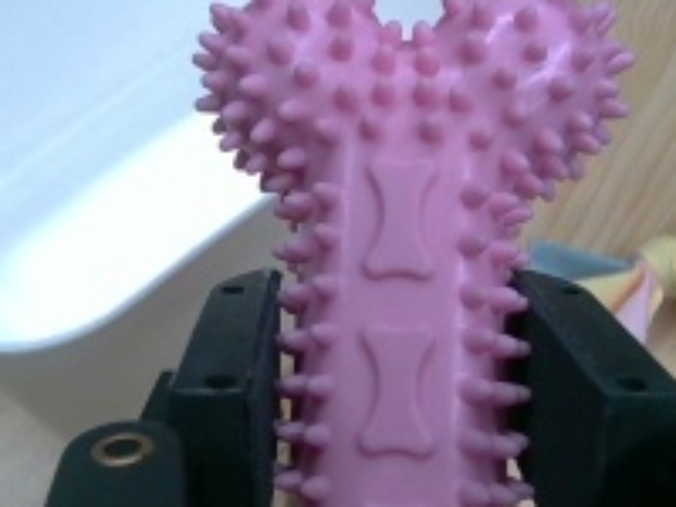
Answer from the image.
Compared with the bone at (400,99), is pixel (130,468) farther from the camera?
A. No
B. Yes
A
